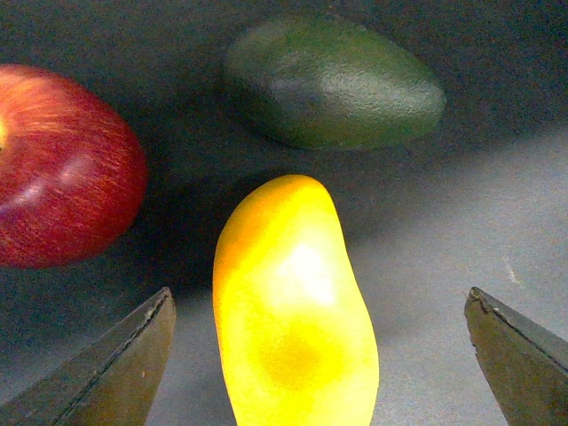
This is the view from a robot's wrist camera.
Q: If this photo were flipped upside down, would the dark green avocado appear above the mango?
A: No
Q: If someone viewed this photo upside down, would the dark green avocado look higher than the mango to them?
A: No
